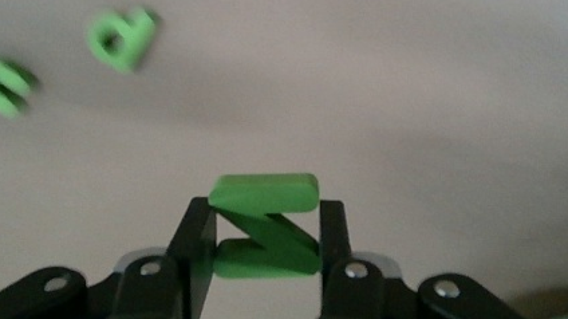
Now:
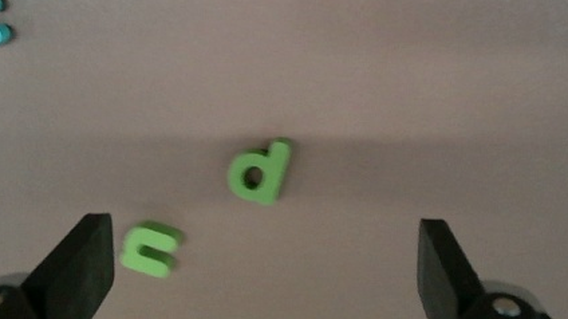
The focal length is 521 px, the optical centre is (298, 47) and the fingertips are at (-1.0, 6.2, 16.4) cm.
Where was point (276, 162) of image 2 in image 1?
[138, 36]
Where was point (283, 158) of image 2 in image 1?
[145, 34]
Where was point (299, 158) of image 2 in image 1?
[159, 39]
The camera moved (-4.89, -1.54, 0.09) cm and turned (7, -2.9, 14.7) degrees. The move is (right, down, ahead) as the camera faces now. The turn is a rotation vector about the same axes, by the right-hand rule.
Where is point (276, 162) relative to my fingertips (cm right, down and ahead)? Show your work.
Same point in image 1: (138, 36)
Lens distortion: small
Without the rotation = (138, 36) rotated by (-7, 2.9, -14.7) degrees = (175, 136)
Disparity in x = 175 - 276 = -101 px
Pixels from centre = 175 - 298 = -123 px
Depth = (focal length * move right - pixels from centre * move ahead) / disparity = (521 * (-4.89) - (-123) * 0.09) / (-101) = (-2547.69 - (-11.07)) / (-101) = -2536.62 / (-101) = 25.1 cm
Right of the camera = (x - centre x) * depth / focal length = (276 - 298) * 25.1 / 521 = -1.1 cm
Down from the camera = (y - centre y) * depth / focal length = (162 - 47) * 25.1 / 521 = 5.5 cm
Offset = (right, down, depth) - fingertips = (-1.1, 5.5, 25.1) - (-1.0, 6.2, 16.4) = (-0.1, -0.7, 8.7) cm
Would closing now pinch that exact spot? no
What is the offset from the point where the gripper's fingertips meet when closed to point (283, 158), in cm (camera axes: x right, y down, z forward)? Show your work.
Same point in image 1: (145, 34)
Lens distortion: small
Without the rotation = (145, 34) rotated by (-7, 2.9, -14.7) degrees = (182, 133)
Disparity in x = 182 - 283 = -101 px
Pixels from centre = 182 - 298 = -116 px
Depth = (focal length * move right - pixels from centre * move ahead) / disparity = (521 * (-4.89) - (-116) * 0.09) / (-101) = (-2547.69 - (-10.44)) / (-101) = -2537.25 / (-101) = 25.1 cm
Right of the camera = (x - centre x) * depth / focal length = (283 - 298) * 25.1 / 521 = -0.7 cm
Down from the camera = (y - centre y) * depth / focal length = (158 - 47) * 25.1 / 521 = 5.3 cm
Offset = (right, down, depth) - fingertips = (-0.7, 5.3, 25.1) - (-1.0, 6.2, 16.4) = (0.3, -0.9, 8.7) cm
Would closing now pinch that exact spot? no
